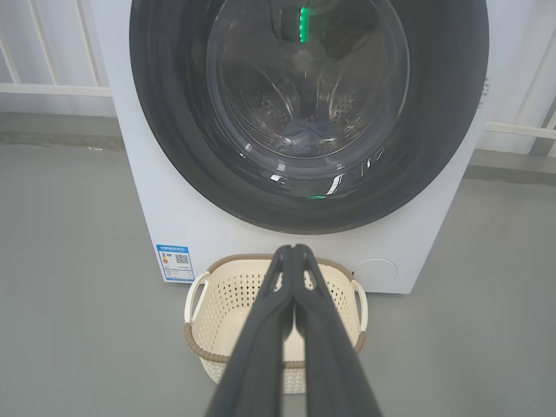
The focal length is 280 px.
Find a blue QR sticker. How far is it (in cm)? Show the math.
Location: (174, 262)
Edge pixels: (161, 266), (190, 259)
Apparent span = √((190 − 161)² + (266 − 259)²) = 30 px
Real span ≈ 6.7 cm
Depth = focal length × real span ÷ apparent span = 280 × 6.7 ÷ 30 = 62.5 cm
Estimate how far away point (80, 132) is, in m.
1.062
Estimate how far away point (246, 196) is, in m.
0.471
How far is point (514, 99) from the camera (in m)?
1.163
